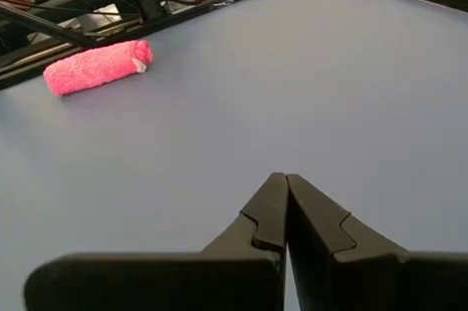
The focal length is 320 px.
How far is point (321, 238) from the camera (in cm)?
6.4
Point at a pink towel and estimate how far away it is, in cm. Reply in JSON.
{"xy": [103, 65], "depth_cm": 49.7}
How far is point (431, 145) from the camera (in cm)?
23.9
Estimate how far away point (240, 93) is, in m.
0.387
